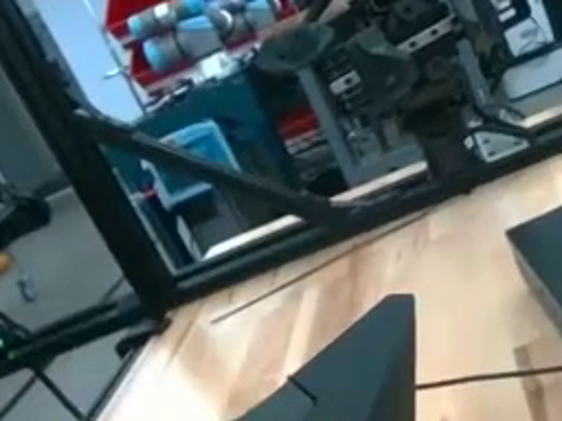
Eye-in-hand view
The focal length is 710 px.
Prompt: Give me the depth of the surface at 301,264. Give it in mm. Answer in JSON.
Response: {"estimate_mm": 766}

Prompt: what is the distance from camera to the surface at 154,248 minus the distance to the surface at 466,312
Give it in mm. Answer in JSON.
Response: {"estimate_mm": 325}

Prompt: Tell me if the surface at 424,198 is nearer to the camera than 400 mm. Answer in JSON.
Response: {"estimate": false}

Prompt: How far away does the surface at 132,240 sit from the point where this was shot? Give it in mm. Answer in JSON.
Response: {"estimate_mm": 778}

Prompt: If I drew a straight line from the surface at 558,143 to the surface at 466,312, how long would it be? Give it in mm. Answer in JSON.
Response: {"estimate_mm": 306}

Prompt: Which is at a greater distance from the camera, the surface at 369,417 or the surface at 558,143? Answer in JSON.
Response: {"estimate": "surface at 558,143"}

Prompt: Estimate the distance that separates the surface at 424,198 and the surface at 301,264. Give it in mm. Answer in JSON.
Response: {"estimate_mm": 148}

